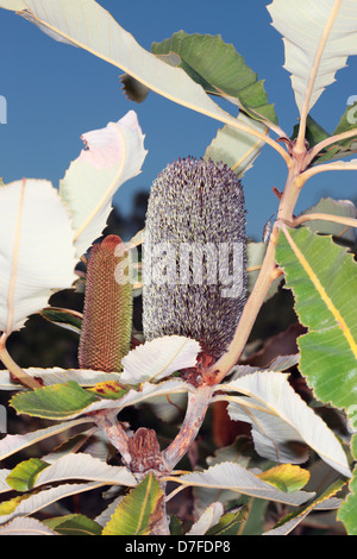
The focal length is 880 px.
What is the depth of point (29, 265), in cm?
55.0
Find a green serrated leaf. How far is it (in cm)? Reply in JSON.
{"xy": [219, 70], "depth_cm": 69.5}
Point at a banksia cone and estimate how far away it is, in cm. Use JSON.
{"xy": [195, 255], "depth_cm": 58.2}
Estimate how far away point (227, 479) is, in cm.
63.0
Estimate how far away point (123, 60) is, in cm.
60.5
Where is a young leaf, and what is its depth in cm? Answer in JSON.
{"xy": [101, 176], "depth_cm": 59.2}
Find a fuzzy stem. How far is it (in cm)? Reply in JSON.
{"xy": [260, 283], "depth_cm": 61.0}
